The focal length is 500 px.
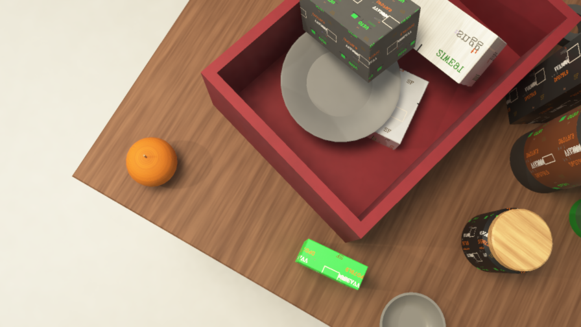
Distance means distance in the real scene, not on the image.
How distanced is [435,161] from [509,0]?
261 millimetres

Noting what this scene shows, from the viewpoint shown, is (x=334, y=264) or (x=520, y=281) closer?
(x=334, y=264)

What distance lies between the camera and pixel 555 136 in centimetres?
57.8

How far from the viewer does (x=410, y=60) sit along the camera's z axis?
27.92 inches

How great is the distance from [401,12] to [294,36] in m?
0.177

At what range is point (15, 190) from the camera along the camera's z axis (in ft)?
4.203

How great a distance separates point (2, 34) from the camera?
1361 mm

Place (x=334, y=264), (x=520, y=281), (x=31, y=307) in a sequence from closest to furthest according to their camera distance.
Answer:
(x=334, y=264)
(x=520, y=281)
(x=31, y=307)

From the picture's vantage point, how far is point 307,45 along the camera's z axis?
2.092 feet

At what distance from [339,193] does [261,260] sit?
0.136 m

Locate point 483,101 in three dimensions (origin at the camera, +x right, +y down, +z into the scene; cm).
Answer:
(22.2, -7.1, 57.7)

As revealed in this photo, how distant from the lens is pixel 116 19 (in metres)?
1.381

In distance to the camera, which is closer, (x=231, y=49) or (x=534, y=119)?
(x=231, y=49)

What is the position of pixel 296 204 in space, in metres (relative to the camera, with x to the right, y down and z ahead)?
(0.007, 0.055, 0.667)

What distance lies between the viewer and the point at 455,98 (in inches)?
27.56

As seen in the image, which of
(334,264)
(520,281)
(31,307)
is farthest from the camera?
(31,307)

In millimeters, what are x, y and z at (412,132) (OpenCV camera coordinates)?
(167, -43, 689)

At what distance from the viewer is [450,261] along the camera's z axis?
25.95 inches

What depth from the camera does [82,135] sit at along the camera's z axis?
1.315m

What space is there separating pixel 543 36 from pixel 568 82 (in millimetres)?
123

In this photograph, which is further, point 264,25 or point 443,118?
point 443,118

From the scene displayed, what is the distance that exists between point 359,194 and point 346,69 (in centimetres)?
16.7

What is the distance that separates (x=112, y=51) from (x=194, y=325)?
0.757 m
